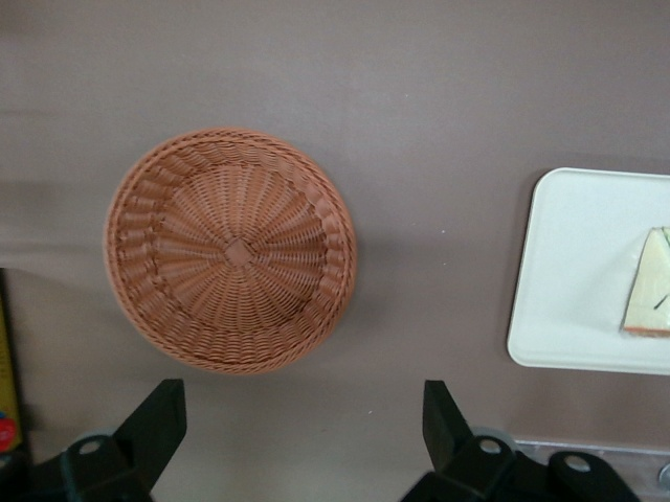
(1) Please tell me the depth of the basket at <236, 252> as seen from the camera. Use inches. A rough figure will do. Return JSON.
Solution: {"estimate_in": 20}
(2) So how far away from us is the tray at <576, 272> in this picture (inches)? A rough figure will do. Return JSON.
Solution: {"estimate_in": 21}
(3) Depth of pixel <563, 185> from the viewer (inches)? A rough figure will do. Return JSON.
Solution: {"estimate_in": 20}
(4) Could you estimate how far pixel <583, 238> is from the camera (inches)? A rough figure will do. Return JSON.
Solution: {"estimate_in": 20}
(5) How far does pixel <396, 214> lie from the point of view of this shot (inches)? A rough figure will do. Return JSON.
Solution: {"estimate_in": 20}
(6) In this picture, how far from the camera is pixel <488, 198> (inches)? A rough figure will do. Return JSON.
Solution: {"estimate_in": 20}
